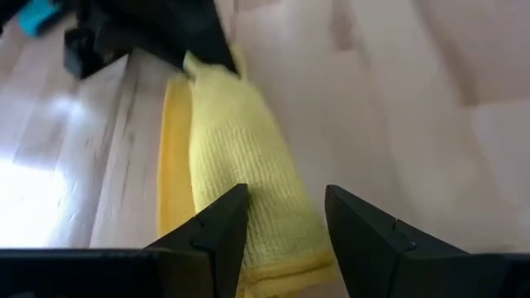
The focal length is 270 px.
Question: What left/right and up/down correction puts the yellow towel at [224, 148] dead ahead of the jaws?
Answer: Left by 0.031 m and up by 0.012 m.

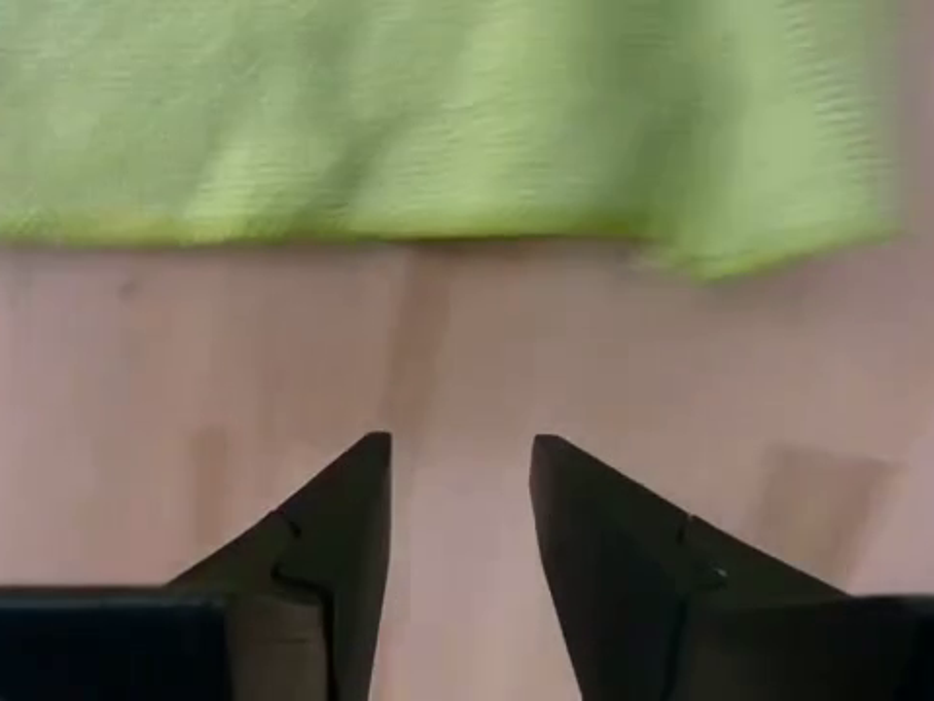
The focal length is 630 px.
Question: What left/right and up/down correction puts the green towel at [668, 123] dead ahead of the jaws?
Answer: Right by 0.040 m and up by 0.056 m.

